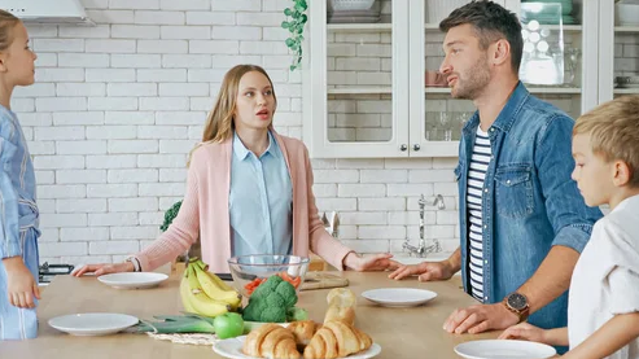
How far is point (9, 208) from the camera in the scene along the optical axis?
2332mm

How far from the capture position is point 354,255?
3.02 metres

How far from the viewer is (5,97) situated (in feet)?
8.66

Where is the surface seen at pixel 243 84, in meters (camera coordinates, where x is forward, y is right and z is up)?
(3.27, -0.27, 0.33)

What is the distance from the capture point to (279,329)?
1.80 metres

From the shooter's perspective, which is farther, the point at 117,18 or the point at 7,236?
the point at 117,18

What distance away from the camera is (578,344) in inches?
74.3

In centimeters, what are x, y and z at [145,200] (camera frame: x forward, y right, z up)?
(470, -87, -10)

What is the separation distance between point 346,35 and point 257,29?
49 cm

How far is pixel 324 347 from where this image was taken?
68.7 inches

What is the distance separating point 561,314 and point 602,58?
2411 millimetres

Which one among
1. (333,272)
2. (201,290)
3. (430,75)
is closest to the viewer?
(201,290)

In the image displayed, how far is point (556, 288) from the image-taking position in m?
2.32

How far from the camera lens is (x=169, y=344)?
1977mm

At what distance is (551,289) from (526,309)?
13 centimetres

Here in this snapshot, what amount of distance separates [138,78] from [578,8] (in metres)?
2.22

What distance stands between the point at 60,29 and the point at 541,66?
2385mm

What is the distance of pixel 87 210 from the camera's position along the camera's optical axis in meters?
4.66

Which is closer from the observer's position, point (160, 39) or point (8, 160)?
point (8, 160)

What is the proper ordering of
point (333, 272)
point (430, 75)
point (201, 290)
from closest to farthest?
point (201, 290), point (333, 272), point (430, 75)

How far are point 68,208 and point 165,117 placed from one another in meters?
0.66

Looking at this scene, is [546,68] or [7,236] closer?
[7,236]

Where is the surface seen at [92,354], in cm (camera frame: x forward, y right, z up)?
(188, -45, -35)
